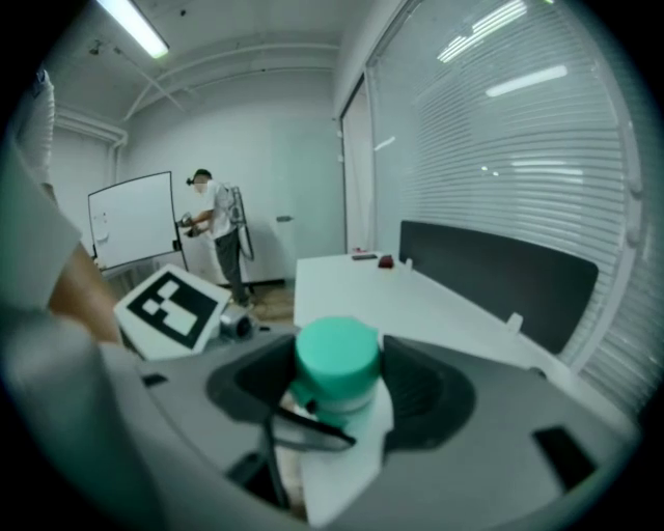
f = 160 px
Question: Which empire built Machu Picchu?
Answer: The Inca Empire

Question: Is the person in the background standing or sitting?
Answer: Standing

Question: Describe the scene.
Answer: A gripper holds an object with a round top in a bright office-like room. A table with a divider panel runs alongside a glass wall with blinds. In the background, a person wearing a backpack-like rig is near a whiteboard.

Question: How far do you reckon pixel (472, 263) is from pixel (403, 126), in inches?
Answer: 32 inches.

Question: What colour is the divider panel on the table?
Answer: Dark grey or black

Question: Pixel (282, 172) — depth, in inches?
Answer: 72 inches.

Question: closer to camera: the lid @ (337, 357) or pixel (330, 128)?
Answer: The lid @ (337, 357).

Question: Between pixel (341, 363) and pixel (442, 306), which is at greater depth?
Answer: Pixel (442, 306).

